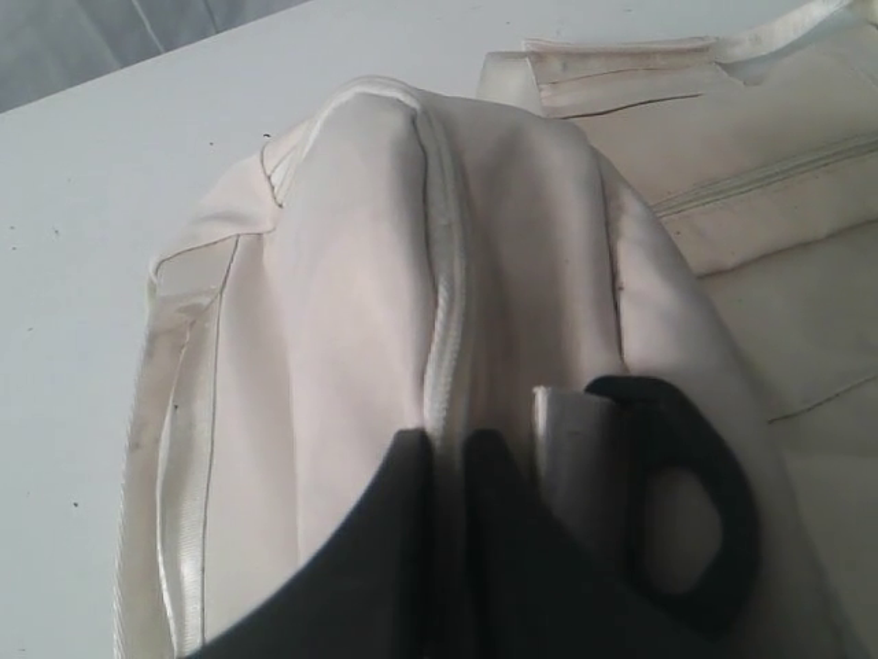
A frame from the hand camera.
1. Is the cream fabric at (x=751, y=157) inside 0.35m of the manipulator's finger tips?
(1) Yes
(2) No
(1) Yes
